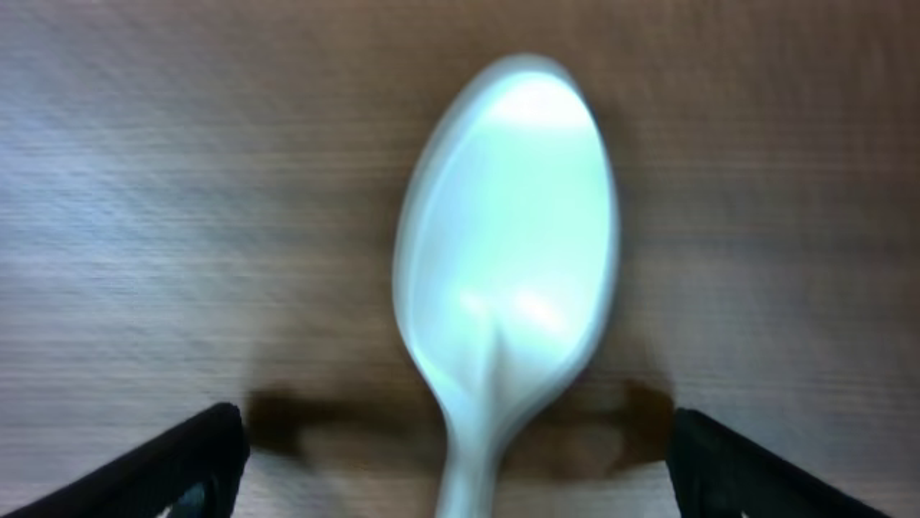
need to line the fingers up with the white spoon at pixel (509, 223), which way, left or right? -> Right.
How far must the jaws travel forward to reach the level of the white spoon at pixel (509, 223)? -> Roughly 0.5in.
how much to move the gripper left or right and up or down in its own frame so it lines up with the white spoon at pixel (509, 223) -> Right by 0.4in; up by 1.6in.
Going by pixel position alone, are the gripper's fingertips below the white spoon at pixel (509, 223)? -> Yes.
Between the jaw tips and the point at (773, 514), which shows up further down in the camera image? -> The point at (773, 514).
